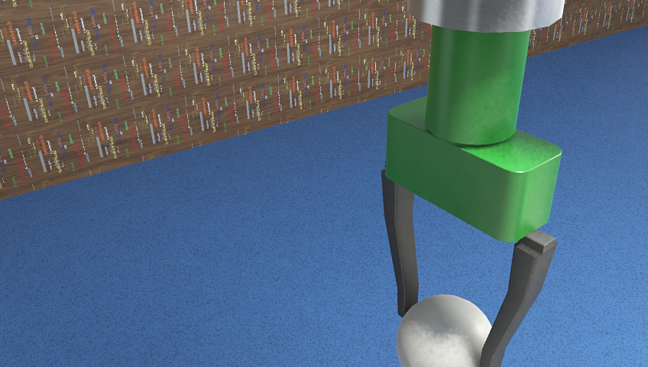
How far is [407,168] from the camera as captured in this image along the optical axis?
0.37 metres

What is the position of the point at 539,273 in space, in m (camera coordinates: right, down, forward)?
(0.116, 0.048, 0.340)

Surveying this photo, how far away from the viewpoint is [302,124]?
3315 mm

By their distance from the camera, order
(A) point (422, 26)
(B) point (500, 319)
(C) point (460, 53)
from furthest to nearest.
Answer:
(A) point (422, 26)
(B) point (500, 319)
(C) point (460, 53)

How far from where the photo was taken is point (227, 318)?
2.06 metres

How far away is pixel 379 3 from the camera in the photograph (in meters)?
3.32

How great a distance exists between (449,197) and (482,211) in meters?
0.02

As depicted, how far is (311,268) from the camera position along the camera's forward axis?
226.8 centimetres

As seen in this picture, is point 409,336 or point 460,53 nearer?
point 460,53

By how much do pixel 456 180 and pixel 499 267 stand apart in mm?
2009

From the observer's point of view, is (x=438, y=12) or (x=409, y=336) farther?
(x=409, y=336)

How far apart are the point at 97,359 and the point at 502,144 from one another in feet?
6.07

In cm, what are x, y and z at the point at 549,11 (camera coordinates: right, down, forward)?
(10.1, -7.8, 28.4)

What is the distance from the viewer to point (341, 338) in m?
1.97

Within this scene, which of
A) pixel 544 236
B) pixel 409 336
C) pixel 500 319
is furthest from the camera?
pixel 409 336

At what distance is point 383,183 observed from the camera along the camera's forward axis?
0.41 metres

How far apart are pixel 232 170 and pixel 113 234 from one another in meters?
0.64

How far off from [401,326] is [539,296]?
6.022 feet

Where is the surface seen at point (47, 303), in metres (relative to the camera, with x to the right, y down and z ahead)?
(-0.936, 0.408, 2.138)

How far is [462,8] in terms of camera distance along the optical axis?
0.28 meters

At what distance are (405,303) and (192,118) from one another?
2.72m

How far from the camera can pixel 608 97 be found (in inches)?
138.56

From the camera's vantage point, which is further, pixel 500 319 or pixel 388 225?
pixel 388 225
